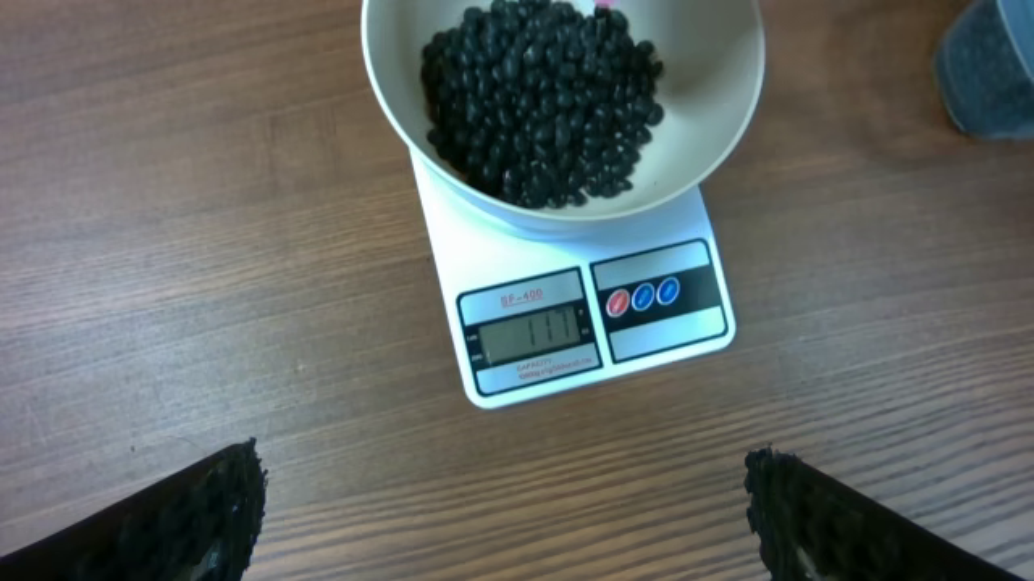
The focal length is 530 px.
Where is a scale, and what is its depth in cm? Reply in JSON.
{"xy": [575, 312], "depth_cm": 27.9}
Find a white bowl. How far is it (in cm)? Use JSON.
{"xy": [705, 33], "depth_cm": 25.2}
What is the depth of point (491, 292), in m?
0.28
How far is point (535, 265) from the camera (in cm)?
27.9
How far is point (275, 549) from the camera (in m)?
0.27
